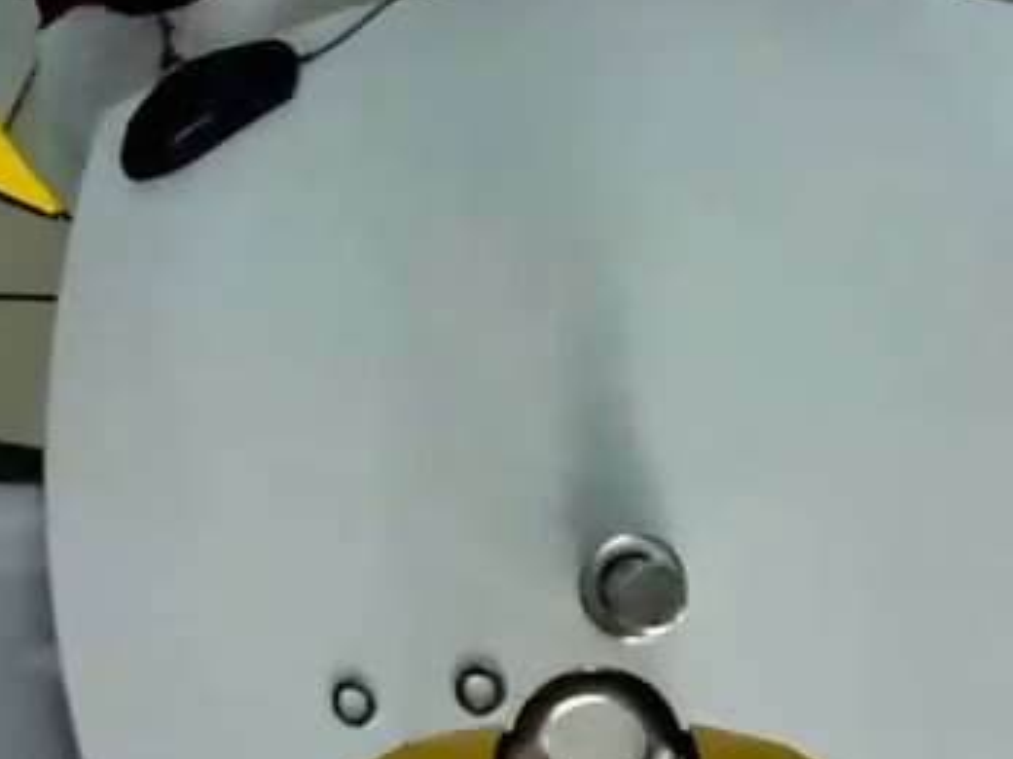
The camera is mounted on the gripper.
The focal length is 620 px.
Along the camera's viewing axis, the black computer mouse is 0.233 meters out.
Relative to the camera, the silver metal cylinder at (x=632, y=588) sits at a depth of 0.151 meters.
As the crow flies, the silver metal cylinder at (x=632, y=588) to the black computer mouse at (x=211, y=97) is 0.303 meters.
